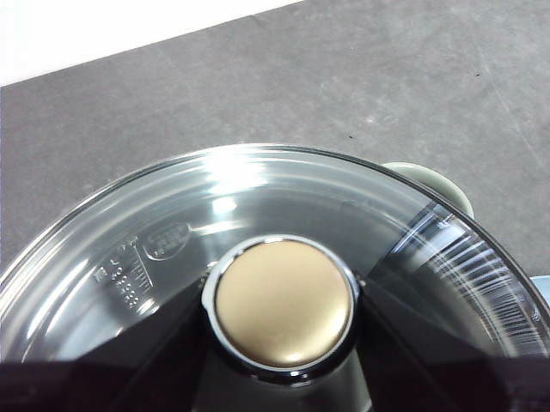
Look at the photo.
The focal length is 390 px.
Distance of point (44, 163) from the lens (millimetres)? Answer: ~399 mm.
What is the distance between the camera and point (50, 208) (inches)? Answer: ~14.3 in.
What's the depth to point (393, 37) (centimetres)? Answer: ~56.4 cm.
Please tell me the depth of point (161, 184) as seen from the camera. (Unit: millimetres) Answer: ~176 mm.
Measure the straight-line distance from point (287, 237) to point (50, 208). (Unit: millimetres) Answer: ~334 mm.
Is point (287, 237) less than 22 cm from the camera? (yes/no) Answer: Yes.
